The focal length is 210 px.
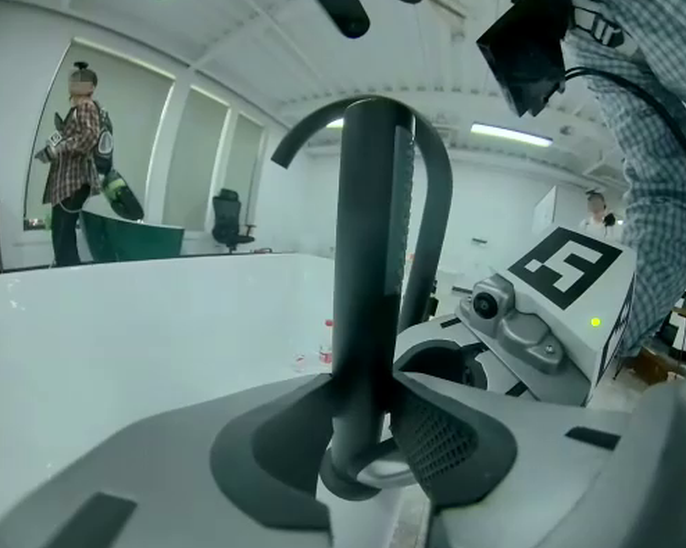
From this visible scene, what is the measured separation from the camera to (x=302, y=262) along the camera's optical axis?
1209mm

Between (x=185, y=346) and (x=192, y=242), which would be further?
(x=192, y=242)

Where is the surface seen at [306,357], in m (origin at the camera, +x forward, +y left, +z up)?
(0.960, 0.177, -0.398)

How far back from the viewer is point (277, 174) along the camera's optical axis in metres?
4.176

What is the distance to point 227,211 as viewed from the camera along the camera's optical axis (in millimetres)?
3230

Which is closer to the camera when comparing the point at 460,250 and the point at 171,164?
the point at 171,164

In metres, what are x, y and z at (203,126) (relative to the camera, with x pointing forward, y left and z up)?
(2.576, 2.248, 2.312)

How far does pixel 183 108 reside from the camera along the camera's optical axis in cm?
219.5

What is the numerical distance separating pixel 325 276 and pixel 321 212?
4202 millimetres

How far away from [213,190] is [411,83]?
3.554 meters

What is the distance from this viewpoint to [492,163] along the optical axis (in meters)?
3.216

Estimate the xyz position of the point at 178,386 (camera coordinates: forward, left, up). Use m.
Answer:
(0.536, 0.530, -0.362)

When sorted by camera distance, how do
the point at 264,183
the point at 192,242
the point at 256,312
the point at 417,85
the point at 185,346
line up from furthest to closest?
the point at 264,183 → the point at 192,242 → the point at 417,85 → the point at 256,312 → the point at 185,346

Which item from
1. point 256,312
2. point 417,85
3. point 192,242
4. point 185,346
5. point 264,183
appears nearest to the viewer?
point 185,346

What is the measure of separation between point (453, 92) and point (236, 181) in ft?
12.750

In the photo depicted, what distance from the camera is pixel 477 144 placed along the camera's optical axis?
342.1 cm

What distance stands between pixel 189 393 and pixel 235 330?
11.47 inches

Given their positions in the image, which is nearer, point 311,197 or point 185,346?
point 185,346

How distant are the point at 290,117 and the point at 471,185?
3950mm

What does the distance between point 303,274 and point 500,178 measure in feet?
14.929

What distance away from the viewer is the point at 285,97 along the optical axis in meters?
3.095

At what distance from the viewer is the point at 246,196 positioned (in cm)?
374.2

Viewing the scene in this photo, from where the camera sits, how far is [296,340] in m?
1.050
